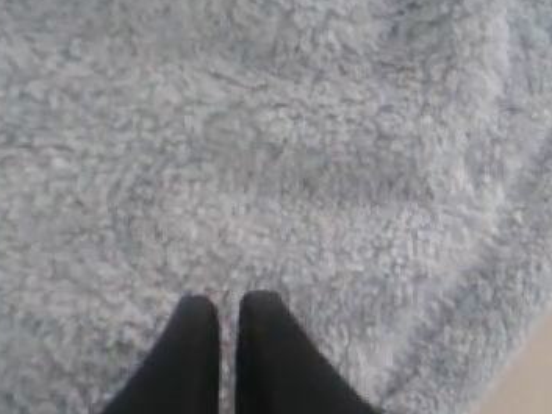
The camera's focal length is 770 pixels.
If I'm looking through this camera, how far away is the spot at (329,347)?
15.4 cm
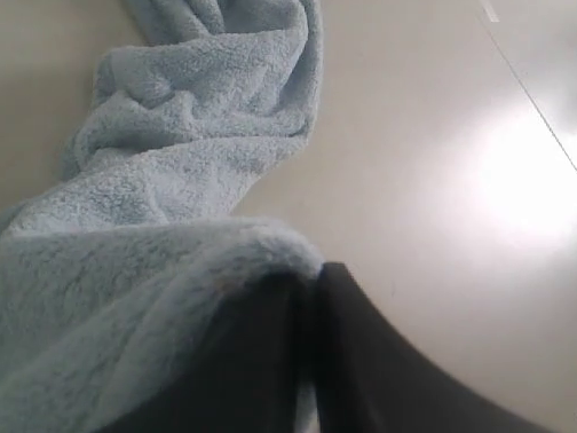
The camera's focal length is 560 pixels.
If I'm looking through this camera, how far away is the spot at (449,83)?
66.1 cm
